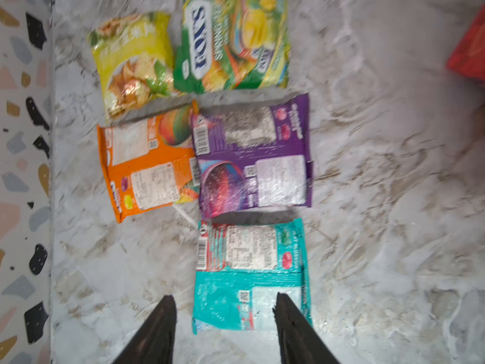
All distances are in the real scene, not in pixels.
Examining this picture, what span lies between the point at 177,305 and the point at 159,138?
215mm

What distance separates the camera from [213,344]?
0.859 ft

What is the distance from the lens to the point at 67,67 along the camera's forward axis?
0.33 meters

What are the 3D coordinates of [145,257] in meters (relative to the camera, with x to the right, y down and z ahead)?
(-0.141, 0.103, 0.282)

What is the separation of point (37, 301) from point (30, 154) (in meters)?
0.23

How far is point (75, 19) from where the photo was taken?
0.34m

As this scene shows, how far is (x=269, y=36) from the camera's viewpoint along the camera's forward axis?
26.0cm

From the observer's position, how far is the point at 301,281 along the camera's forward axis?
0.23 meters

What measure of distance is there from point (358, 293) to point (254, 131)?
22.2 cm

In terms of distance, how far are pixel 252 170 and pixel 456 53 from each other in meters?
0.24

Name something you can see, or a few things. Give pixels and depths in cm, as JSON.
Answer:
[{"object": "teal packet", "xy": [241, 284], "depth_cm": 23.5}]

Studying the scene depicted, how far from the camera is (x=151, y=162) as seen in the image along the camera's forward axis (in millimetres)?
259

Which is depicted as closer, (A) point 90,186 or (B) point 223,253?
(B) point 223,253

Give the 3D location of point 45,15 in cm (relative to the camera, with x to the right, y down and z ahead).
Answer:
(-35.5, -28.2, 35.1)

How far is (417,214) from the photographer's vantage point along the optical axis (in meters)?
0.26

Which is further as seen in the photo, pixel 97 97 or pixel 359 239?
pixel 97 97

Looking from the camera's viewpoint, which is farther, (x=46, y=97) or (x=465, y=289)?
(x=46, y=97)

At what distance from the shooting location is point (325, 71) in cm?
28.7
